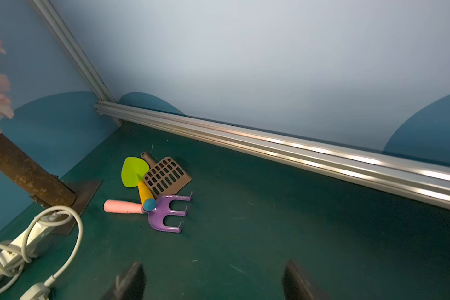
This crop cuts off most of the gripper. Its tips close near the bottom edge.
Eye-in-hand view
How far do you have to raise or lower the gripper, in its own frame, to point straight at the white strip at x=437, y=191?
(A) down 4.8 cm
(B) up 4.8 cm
(A) down 4.8 cm
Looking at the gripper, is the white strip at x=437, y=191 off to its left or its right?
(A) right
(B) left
(A) right
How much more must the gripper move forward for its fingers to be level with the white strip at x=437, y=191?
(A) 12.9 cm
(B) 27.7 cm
(A) 12.9 cm
